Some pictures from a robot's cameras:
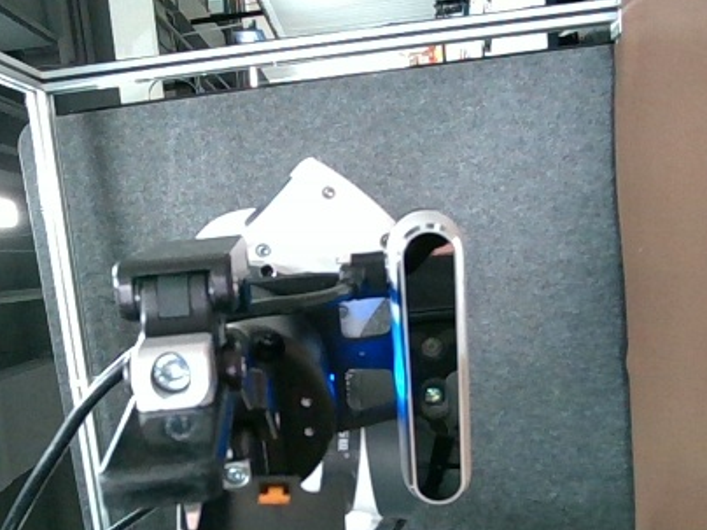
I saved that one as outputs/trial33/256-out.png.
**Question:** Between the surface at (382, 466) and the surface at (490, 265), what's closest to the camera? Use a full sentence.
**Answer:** For the surface at (382, 466) versus the surface at (490, 265), closer to the camera is the surface at (382, 466).

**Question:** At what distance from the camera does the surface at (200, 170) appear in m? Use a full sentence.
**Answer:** The distance from the camera to the surface at (200, 170) comes out to 1.55 metres.

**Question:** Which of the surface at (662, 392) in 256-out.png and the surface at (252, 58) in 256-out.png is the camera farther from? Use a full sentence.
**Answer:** Between the surface at (662, 392) in 256-out.png and the surface at (252, 58) in 256-out.png, the more distant from the lens is the surface at (252, 58) in 256-out.png.

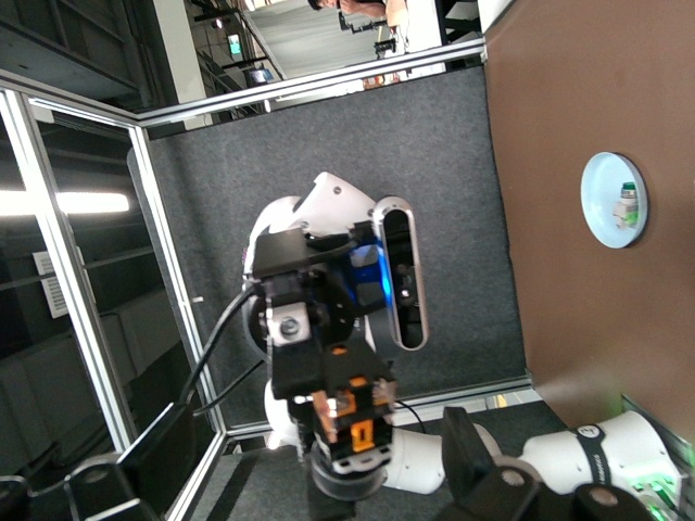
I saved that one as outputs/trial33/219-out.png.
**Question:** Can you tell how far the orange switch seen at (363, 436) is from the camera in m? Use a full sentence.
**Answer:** As far as I can tell, the orange switch seen at (363, 436) is 0.18 metres from the camera.

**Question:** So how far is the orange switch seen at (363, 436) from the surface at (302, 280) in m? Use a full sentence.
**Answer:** Going straight from the orange switch seen at (363, 436) to the surface at (302, 280) covers 0.07 metres.

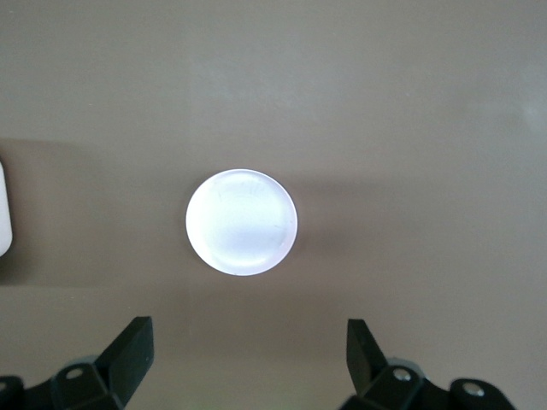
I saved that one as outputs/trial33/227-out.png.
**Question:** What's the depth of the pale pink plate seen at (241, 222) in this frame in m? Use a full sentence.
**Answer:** The distance from the camera to the pale pink plate seen at (241, 222) is 0.57 metres.

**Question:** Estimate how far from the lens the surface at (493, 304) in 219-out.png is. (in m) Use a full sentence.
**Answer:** The estimated depth of the surface at (493, 304) in 219-out.png from the camera is 1.54 metres.

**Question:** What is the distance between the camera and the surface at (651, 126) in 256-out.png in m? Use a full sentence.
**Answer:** The distance between the lens and the surface at (651, 126) in 256-out.png is 1.23 metres.

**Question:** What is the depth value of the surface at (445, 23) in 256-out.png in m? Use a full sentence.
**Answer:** The depth of the surface at (445, 23) in 256-out.png is 1.39 metres.

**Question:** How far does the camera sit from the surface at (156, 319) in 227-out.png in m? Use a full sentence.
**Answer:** The camera depth at the surface at (156, 319) in 227-out.png is 0.61 metres.

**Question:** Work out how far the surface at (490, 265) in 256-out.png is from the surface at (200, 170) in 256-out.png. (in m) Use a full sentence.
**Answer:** Between the surface at (490, 265) in 256-out.png and the surface at (200, 170) in 256-out.png, the distance is 0.68 metres.

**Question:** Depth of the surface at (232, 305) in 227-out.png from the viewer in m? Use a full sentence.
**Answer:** The surface at (232, 305) in 227-out.png has a depth from the camera of 0.60 metres.

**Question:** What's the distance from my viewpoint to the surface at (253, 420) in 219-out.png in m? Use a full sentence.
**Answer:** The camera is separated from the surface at (253, 420) in 219-out.png by 1.60 metres.

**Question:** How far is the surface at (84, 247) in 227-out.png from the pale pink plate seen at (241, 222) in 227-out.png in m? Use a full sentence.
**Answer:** The Euclidean distance from the surface at (84, 247) in 227-out.png to the pale pink plate seen at (241, 222) in 227-out.png measures 0.28 metres.

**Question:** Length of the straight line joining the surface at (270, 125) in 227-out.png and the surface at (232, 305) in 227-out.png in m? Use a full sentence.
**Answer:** A string stretched from the surface at (270, 125) in 227-out.png to the surface at (232, 305) in 227-out.png would measure 0.33 metres.

